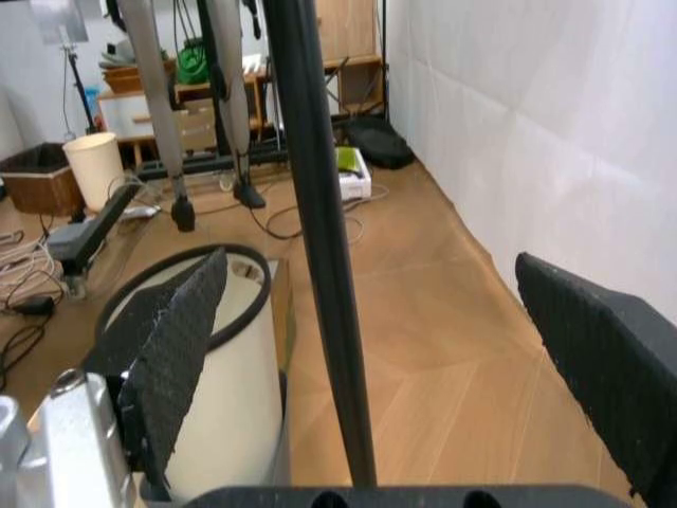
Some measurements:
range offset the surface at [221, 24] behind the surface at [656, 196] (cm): 46.6
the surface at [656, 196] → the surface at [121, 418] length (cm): 83.3
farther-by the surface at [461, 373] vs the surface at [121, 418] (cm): 82.7
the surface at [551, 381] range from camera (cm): 84.9
